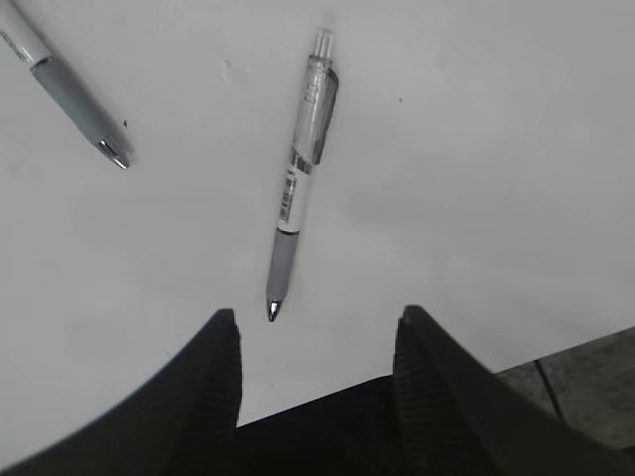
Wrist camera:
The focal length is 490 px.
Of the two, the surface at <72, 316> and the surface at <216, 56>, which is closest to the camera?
The surface at <216, 56>.
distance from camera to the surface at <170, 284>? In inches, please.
Around 10.3 inches.
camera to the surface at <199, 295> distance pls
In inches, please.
Around 10.4 inches.
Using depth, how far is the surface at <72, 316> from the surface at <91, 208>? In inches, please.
Around 2.6 inches.
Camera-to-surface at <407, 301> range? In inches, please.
Around 10.5 inches.
